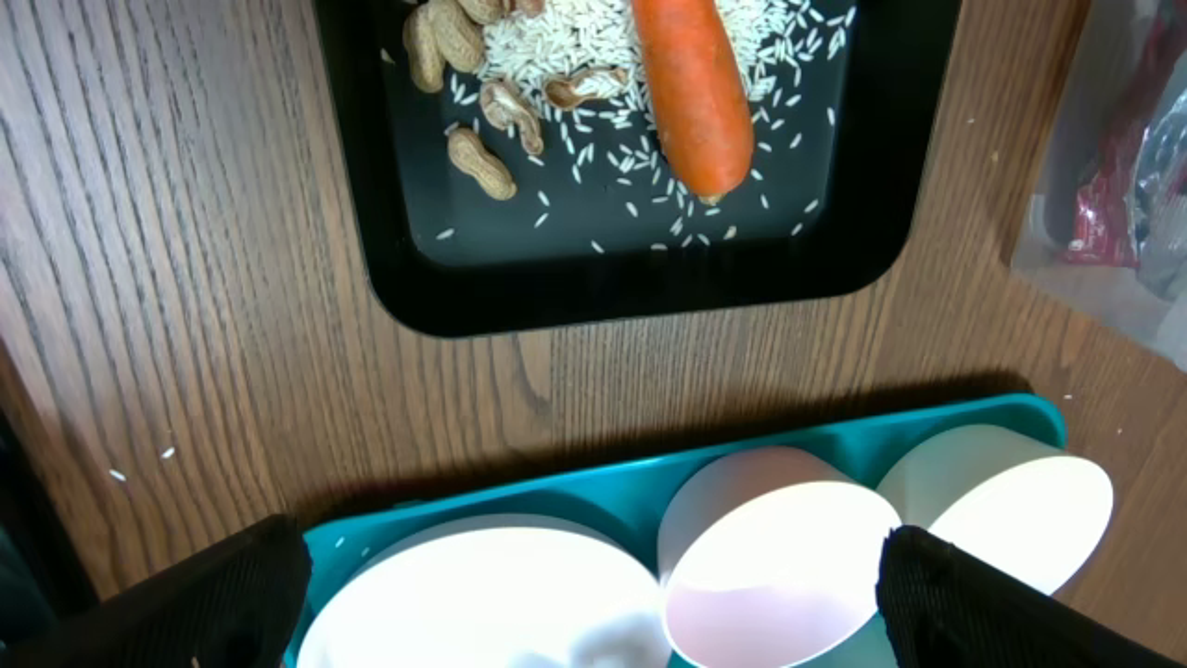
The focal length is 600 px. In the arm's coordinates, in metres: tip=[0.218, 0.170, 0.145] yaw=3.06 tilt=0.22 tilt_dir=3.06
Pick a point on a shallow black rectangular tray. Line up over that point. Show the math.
Shallow black rectangular tray: at (522, 277)
Where the gripper would land: (508, 252)
Offset right in the picture: about 0.005 m
Offset up in the picture: about -0.009 m
Picture right, in the arm's axes = (cos(yaw), sin(yaw)) = (cos(3.06), sin(3.06)) = (-0.997, 0.082)
Picture up, in the arm's axes = (-sin(yaw), cos(yaw)) = (-0.082, -0.997)
Move = offset right * picture right + offset up * picture up = 0.005 * (-0.997, 0.082) + (-0.009) * (-0.082, -0.997) = (-0.004, 0.009) m
New position = tip + move = (0.218, 0.170) + (-0.004, 0.009) = (0.214, 0.179) m
Length of the move = sqrt((-0.004)^2 + 0.009^2) = 0.010 m
Lined up already (within 0.02 m)? 0.010 < 0.02, so yes
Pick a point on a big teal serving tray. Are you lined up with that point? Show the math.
Big teal serving tray: at (612, 498)
Where the gripper would land: (508, 252)
Offset right in the picture: about 0.043 m
Offset up in the picture: about -0.126 m
Picture right, in the arm's axes = (cos(yaw), sin(yaw)) = (cos(3.06), sin(3.06)) = (-0.997, 0.082)
Picture up, in the arm's axes = (-sin(yaw), cos(yaw)) = (-0.082, -0.997)
Move = offset right * picture right + offset up * picture up = 0.043 * (-0.997, 0.082) + (-0.126) * (-0.082, -0.997) = (-0.033, 0.129) m
New position = tip + move = (0.218, 0.170) + (-0.033, 0.129) = (0.185, 0.299) m
Length of the move = sqrt((-0.033)^2 + 0.129^2) = 0.133 m
Lined up (within 0.02 m)? 0.133 >= 0.02, so no
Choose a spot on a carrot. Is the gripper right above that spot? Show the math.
Carrot: at (694, 80)
Where the gripper would land: (508, 252)
Offset right in the picture: about 0.058 m
Offset up in the picture: about 0.062 m
Picture right, in the arm's axes = (cos(yaw), sin(yaw)) = (cos(3.06), sin(3.06)) = (-0.997, 0.082)
Picture up, in the arm's axes = (-sin(yaw), cos(yaw)) = (-0.082, -0.997)
Move = offset right * picture right + offset up * picture up = 0.058 * (-0.997, 0.082) + 0.062 * (-0.082, -0.997) = (-0.063, -0.057) m
New position = tip + move = (0.218, 0.170) + (-0.063, -0.057) = (0.155, 0.113) m
Length of the move = sqrt((-0.063)^2 + (-0.057)^2) = 0.085 m
Lined up (within 0.02 m)? 0.085 >= 0.02, so no
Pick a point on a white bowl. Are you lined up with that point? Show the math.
White bowl: at (995, 490)
Where the gripper would land: (508, 252)
Offset right in the picture: about 0.215 m
Offset up in the picture: about -0.112 m
Picture right, in the arm's axes = (cos(yaw), sin(yaw)) = (cos(3.06), sin(3.06)) = (-0.997, 0.082)
Picture up, in the arm's axes = (-sin(yaw), cos(yaw)) = (-0.082, -0.997)
Move = offset right * picture right + offset up * picture up = 0.215 * (-0.997, 0.082) + (-0.112) * (-0.082, -0.997) = (-0.205, 0.129) m
New position = tip + move = (0.218, 0.170) + (-0.205, 0.129) = (0.013, 0.299) m
Length of the move = sqrt((-0.205)^2 + 0.129^2) = 0.242 m
Lined up (within 0.02 m)? 0.242 >= 0.02, so no
